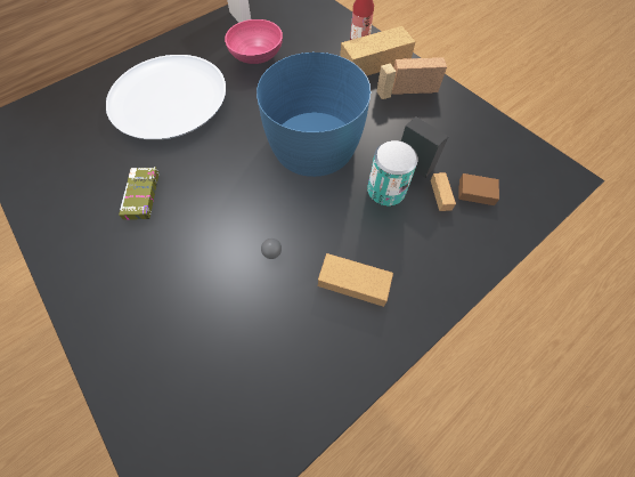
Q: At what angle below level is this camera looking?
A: 64 deg
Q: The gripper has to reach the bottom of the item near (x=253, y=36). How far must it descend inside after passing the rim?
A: 2.0 in
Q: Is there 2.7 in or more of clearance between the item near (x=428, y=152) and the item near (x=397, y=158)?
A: no
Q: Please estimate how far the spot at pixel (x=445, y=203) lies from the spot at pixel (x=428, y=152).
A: 3.9 in
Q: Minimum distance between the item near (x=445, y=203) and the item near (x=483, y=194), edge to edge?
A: 0.8 in
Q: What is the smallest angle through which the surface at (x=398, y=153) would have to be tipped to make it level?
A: 0 deg
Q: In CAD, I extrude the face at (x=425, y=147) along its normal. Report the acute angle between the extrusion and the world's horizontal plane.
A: 0 deg
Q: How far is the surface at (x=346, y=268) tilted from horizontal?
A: 0 deg
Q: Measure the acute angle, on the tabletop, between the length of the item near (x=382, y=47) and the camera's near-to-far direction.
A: 67 deg
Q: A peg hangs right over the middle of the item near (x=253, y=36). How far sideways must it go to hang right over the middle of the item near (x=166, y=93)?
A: 9.7 in
